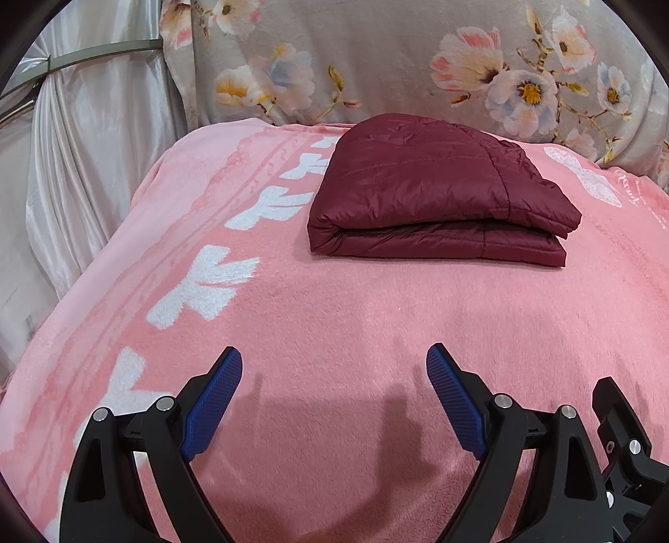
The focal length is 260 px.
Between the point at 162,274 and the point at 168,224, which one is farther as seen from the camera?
the point at 168,224

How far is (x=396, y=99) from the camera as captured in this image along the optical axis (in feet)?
1.591

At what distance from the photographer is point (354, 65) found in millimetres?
430

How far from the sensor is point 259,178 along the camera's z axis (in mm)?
417

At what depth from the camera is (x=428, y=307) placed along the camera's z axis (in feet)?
0.561

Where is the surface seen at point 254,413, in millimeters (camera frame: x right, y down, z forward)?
(-47, 77, 130)

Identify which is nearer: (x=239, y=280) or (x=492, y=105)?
(x=239, y=280)

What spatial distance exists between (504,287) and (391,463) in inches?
5.98

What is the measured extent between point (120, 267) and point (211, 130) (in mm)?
422

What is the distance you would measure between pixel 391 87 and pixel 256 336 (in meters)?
0.587

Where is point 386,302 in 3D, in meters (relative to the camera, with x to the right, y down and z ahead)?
(0.036, 0.016, 0.180)

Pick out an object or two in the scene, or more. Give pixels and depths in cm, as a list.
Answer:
- pink blanket [335,334]: 16.6 cm

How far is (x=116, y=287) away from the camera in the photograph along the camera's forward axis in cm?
24.4

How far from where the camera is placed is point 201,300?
8.09 inches

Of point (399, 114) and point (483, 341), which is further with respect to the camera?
point (399, 114)

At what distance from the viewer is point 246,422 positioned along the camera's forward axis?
12.6 cm

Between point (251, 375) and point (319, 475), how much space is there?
0.076 meters

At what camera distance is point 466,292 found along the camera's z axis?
17.6 cm
